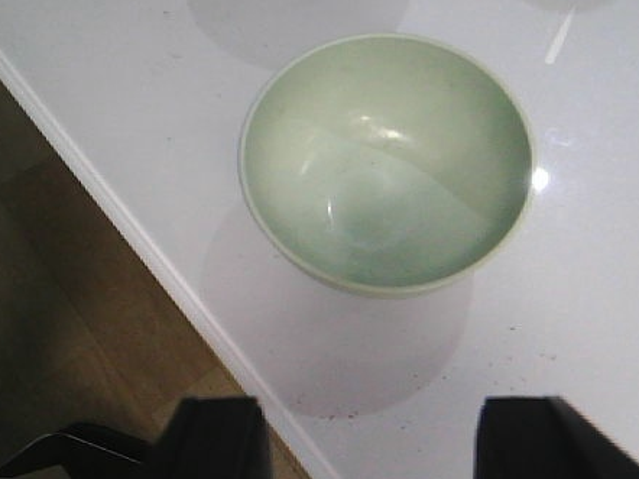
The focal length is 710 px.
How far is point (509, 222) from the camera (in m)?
0.322
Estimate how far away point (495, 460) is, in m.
0.099
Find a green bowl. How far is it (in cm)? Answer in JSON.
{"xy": [386, 164], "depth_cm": 37.6}
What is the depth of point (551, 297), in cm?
37.1
